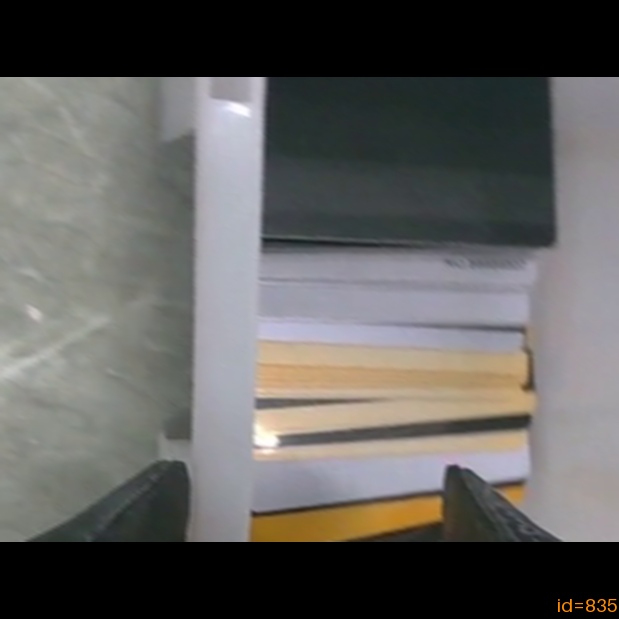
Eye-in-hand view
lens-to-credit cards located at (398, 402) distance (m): 0.207
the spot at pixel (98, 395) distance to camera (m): 0.208
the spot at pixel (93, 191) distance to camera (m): 0.200
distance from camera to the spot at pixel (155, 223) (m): 0.206
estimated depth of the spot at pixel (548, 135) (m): 0.202
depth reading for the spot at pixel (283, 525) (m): 0.200
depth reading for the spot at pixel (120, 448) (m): 0.212
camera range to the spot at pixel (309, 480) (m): 0.202
